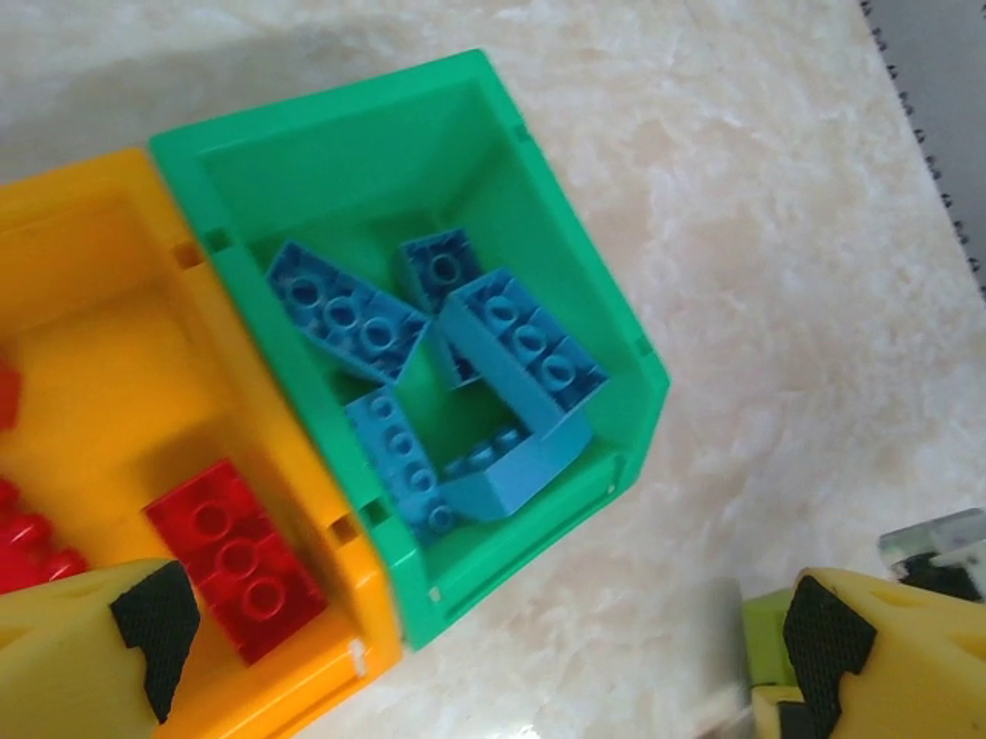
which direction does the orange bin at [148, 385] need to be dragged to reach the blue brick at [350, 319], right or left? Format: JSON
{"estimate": "right"}
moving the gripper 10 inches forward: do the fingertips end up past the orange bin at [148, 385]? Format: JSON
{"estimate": true}
